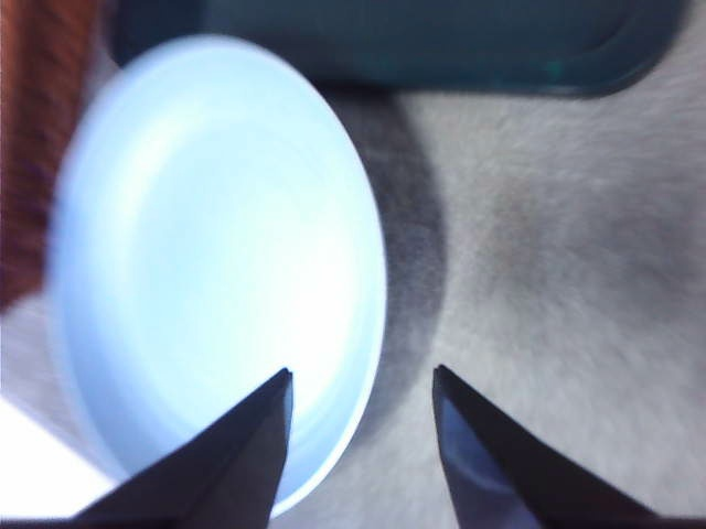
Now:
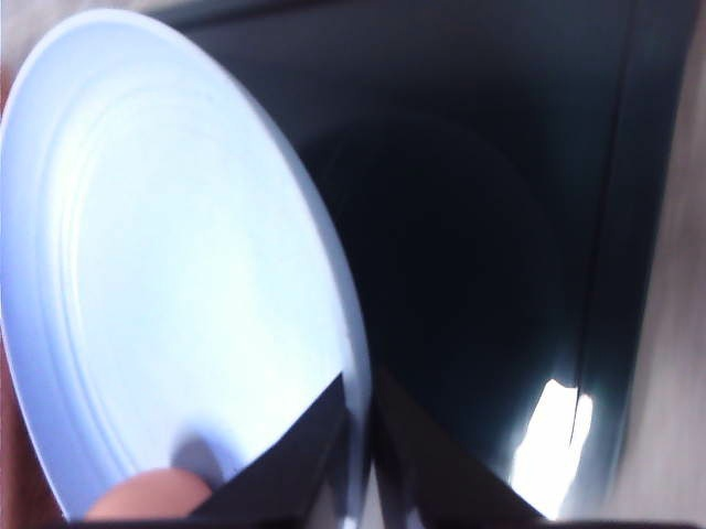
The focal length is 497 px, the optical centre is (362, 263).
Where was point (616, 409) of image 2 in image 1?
out of view
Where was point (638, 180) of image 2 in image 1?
out of view
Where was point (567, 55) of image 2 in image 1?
out of view
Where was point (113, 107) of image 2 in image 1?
out of view
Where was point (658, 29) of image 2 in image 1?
out of view
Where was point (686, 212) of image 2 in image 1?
out of view
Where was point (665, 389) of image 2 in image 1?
out of view
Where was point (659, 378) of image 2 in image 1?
out of view
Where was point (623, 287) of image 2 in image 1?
out of view
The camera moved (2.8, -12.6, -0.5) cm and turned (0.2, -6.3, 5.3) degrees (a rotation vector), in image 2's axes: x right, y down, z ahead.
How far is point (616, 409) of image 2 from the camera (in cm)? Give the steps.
Same point in image 1: out of view, so can't triangulate
Depth by eye ≈ 13.0 cm
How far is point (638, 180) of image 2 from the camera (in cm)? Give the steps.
Same point in image 1: out of view, so can't triangulate
Depth by eye ≈ 12.4 cm
